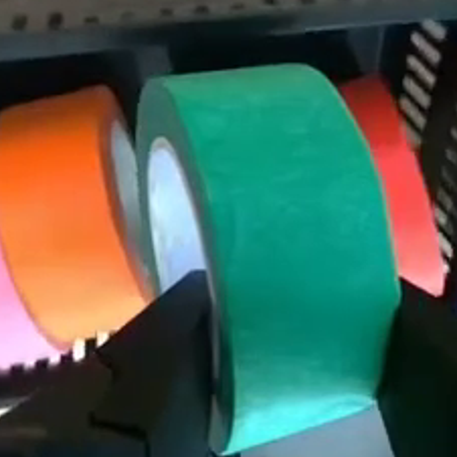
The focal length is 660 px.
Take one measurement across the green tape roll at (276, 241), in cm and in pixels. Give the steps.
Actual size ≈ 5.5 cm
Edges: (240, 70), (321, 422)
Apparent size = √((321 - 240)² + (422 - 70)²) = 361 px
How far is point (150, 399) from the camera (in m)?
0.065
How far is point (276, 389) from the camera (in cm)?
8.9
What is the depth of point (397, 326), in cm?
9.0
